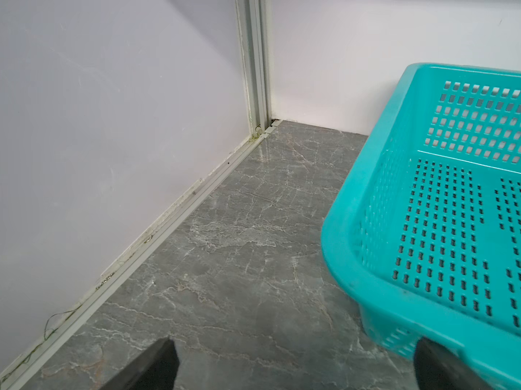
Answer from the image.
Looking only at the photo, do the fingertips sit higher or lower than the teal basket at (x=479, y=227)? Lower
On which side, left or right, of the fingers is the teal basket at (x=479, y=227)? Right
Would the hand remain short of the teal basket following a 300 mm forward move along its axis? No
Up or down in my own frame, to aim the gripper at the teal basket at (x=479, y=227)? Down
